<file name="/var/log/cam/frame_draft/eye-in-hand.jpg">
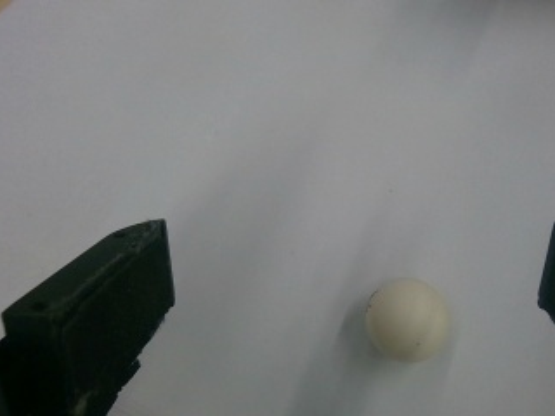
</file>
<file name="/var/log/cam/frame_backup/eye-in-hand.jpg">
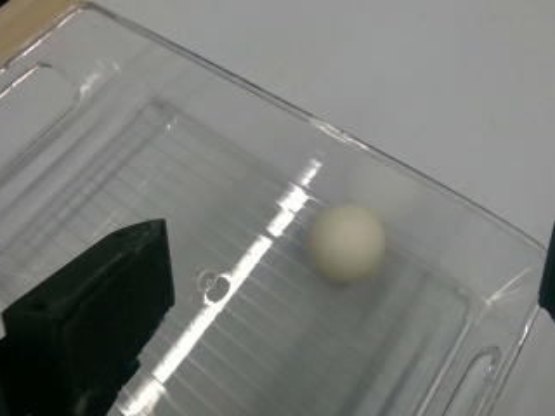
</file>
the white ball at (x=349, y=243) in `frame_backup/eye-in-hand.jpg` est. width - 4.1cm.
